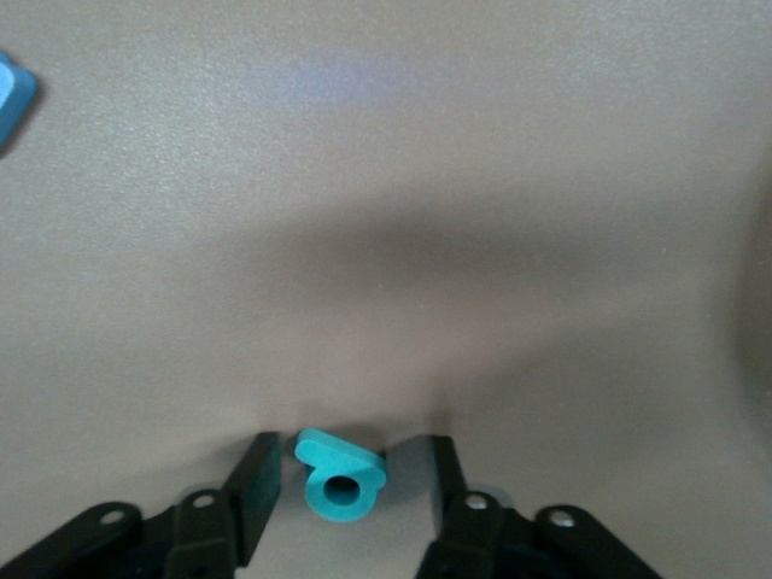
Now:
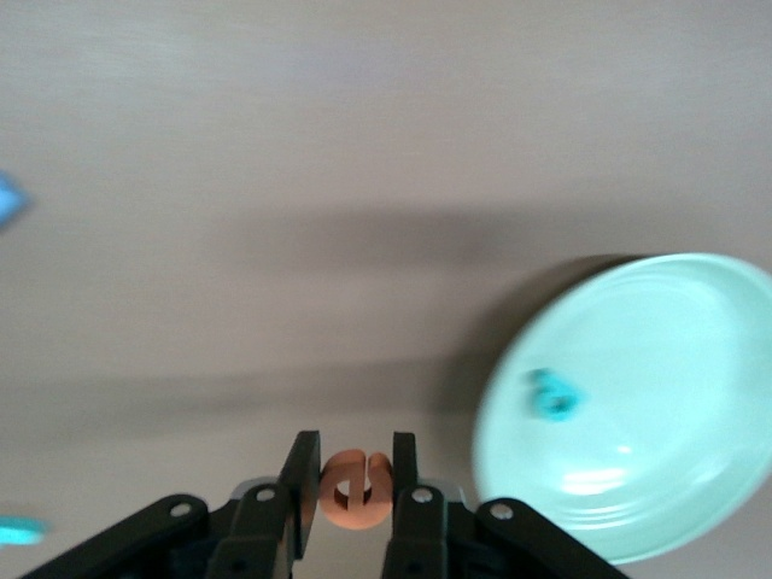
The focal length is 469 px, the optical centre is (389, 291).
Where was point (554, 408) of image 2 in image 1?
out of view
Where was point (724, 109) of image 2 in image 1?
out of view
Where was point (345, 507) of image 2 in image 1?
moved
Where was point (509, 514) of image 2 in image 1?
on the gripper
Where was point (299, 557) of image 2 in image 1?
on the gripper
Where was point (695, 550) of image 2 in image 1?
out of view
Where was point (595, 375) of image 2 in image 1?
out of view
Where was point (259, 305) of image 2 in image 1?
[428, 189]
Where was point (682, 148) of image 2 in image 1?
out of view
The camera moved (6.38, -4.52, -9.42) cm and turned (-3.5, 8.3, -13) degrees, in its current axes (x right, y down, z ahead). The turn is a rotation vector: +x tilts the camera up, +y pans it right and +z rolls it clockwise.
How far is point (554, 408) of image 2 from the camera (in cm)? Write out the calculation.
Same point in image 1: out of view, so can't triangulate
Depth by eye ~ 26.7 cm
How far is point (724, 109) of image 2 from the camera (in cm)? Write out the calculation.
Same point in image 1: out of view, so can't triangulate
Depth by eye ~ 24.1 cm
